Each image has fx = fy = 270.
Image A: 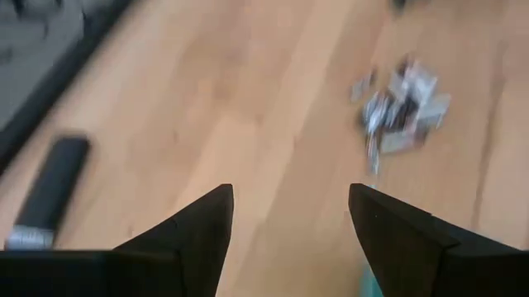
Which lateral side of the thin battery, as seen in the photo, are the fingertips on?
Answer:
Right
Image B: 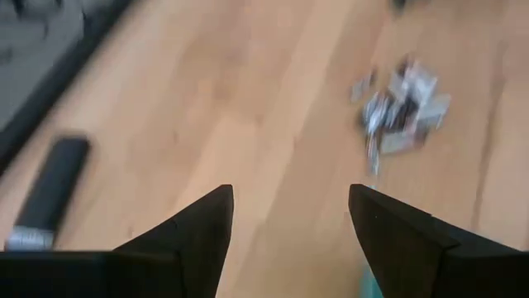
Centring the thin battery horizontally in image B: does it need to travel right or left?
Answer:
Right
